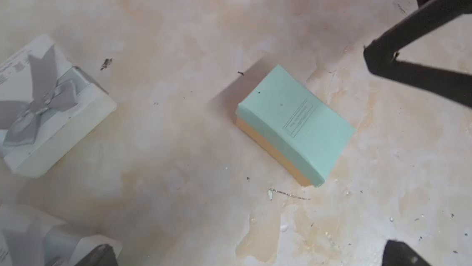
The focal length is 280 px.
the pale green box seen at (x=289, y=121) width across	0.055 metres
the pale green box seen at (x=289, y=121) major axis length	0.077 metres
